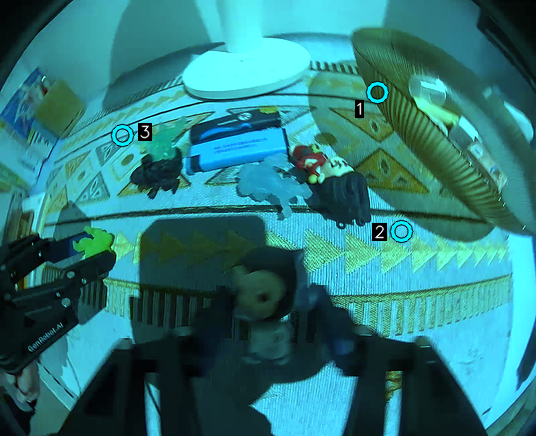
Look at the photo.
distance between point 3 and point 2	312 mm
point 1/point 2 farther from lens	point 2
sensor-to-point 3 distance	187 mm
